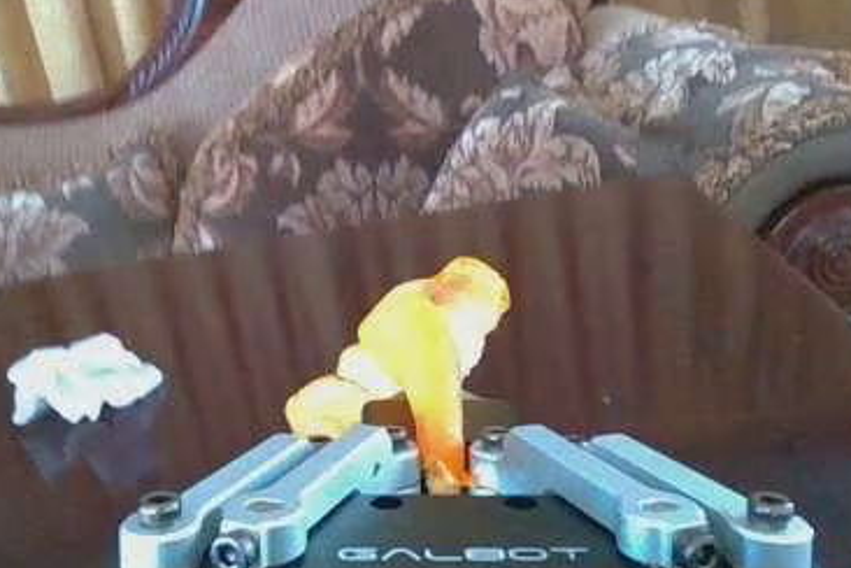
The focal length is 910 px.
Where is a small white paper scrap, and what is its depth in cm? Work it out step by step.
Position in the image: (84, 375)
Edge pixels: (11, 398), (151, 363)
Size in the image = sqrt((151 - 11)^2 + (398 - 363)^2) = 144 px
Physical size: about 6.8 cm
Depth = focal length * physical size / size in the image = 910 * 6.8 / 144 = 43.0 cm
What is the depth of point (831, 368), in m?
0.39
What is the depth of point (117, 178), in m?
1.60
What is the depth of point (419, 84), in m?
1.49
